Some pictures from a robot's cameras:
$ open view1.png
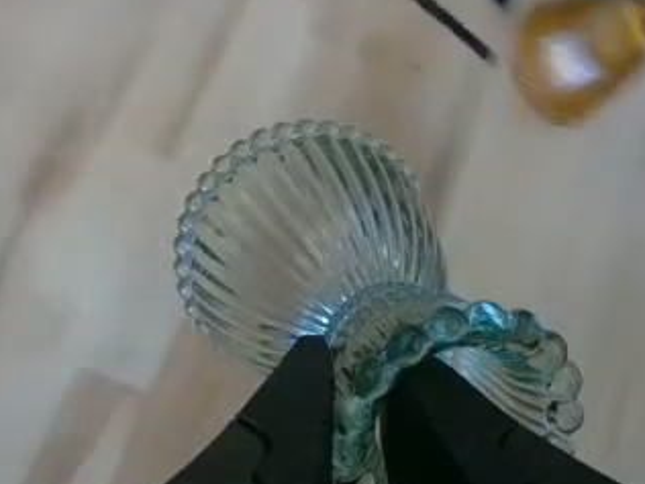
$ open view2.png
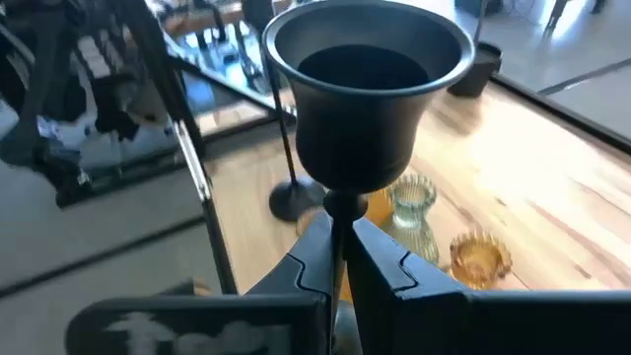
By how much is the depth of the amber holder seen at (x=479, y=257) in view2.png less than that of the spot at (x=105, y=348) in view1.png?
143 mm
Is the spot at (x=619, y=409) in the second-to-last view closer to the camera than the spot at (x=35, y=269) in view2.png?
yes
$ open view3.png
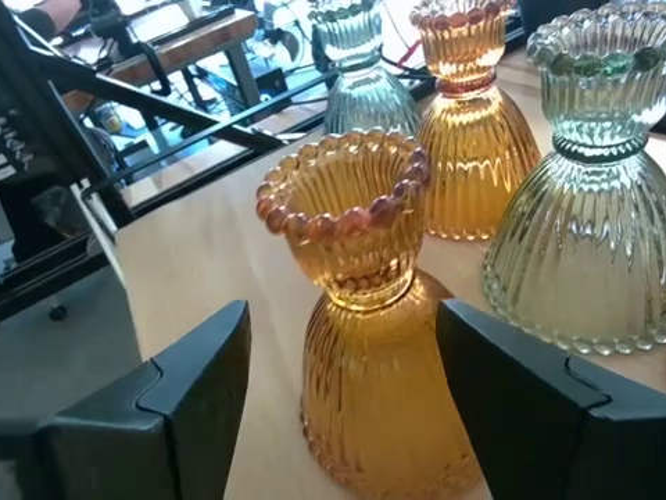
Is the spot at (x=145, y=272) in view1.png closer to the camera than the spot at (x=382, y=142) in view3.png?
no
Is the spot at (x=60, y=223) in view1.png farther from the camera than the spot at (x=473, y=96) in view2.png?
no
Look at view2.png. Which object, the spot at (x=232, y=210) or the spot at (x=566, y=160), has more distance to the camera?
the spot at (x=566, y=160)
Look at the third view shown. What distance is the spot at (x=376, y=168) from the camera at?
around 108 mm
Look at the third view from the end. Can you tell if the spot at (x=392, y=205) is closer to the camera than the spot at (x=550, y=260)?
yes
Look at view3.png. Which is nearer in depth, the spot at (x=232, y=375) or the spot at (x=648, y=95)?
the spot at (x=232, y=375)
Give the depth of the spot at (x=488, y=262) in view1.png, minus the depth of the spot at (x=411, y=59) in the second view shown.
431 mm
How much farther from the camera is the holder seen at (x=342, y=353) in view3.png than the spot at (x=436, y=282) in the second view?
56 mm
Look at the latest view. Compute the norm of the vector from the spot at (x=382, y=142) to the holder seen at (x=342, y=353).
around 54 mm
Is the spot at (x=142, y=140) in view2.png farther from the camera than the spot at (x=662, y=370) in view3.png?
yes
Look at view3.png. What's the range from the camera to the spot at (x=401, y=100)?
around 248 mm
